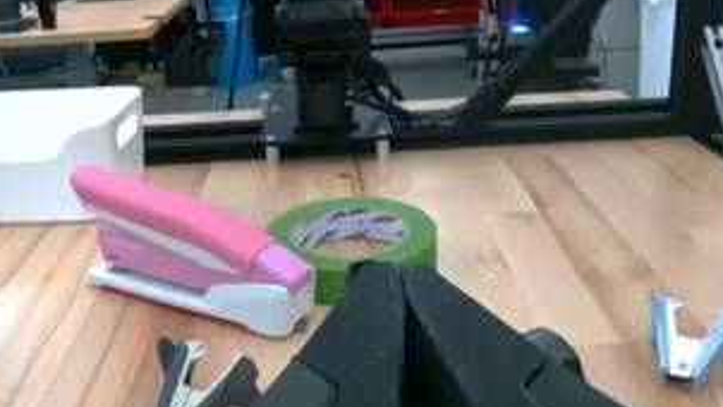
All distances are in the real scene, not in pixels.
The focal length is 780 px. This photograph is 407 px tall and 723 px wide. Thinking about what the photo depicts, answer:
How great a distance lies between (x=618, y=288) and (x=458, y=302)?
438mm

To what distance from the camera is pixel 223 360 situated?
43.8 centimetres

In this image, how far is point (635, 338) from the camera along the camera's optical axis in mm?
448

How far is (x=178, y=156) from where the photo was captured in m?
0.762

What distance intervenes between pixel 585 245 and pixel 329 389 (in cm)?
51.9

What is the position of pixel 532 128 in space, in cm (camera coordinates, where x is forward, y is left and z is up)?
(77.6, -16.9, 7.6)

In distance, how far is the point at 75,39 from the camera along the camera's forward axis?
1.915 meters

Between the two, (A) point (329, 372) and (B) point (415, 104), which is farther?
(B) point (415, 104)

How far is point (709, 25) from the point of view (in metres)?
0.743

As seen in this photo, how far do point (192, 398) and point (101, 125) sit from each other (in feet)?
1.013

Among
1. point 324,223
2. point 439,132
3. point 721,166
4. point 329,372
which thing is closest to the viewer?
point 329,372

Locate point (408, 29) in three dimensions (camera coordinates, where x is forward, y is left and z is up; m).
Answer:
(4.739, -0.281, 1.068)

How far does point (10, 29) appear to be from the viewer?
2027mm

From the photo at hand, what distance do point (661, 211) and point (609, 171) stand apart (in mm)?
92

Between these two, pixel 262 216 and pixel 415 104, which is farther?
pixel 415 104

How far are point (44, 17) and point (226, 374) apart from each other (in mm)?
2002

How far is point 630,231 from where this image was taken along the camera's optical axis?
582mm

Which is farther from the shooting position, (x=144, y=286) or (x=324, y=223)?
(x=324, y=223)

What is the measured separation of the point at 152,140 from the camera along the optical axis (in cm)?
76.6

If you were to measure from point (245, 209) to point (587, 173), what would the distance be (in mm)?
302

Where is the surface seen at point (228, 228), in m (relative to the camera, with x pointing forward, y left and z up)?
(0.465, 0.080, -0.015)

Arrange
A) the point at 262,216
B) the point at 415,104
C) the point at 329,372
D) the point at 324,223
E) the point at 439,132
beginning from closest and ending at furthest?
1. the point at 329,372
2. the point at 324,223
3. the point at 262,216
4. the point at 439,132
5. the point at 415,104

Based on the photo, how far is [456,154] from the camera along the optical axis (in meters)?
0.754
